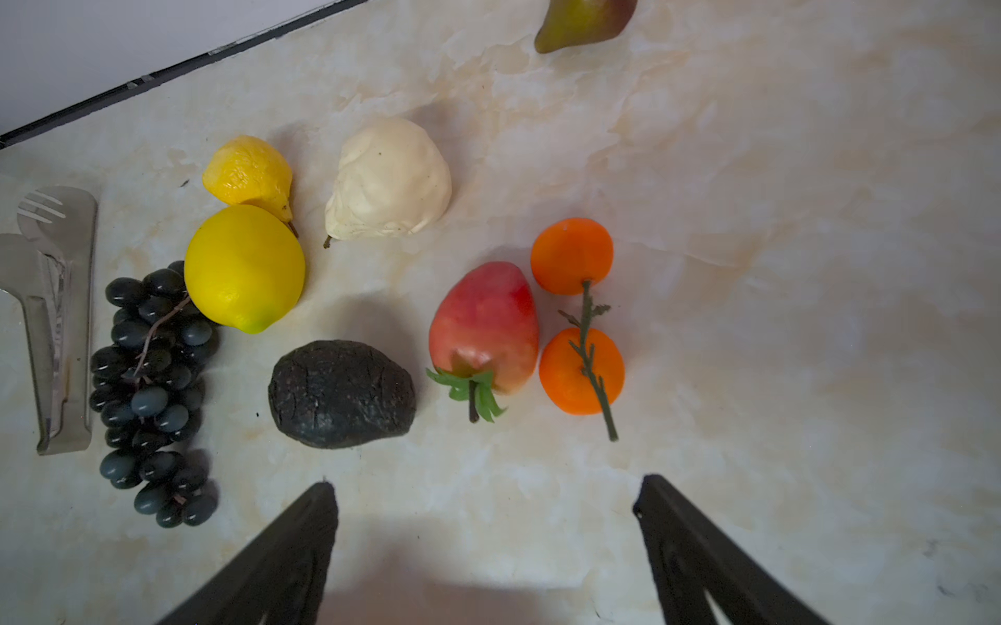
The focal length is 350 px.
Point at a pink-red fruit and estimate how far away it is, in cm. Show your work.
Location: (485, 336)
Edges: (441, 384), (532, 297)
Size in pixels = √((532 − 441)² + (384 − 297)²) = 126 px
True size ≈ 6.4 cm
Depth = focal length × true size ÷ size in pixels = 350 × 6.4 ÷ 126 = 17.8 cm
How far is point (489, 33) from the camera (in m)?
0.267
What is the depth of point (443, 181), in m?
0.216
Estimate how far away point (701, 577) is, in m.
0.070
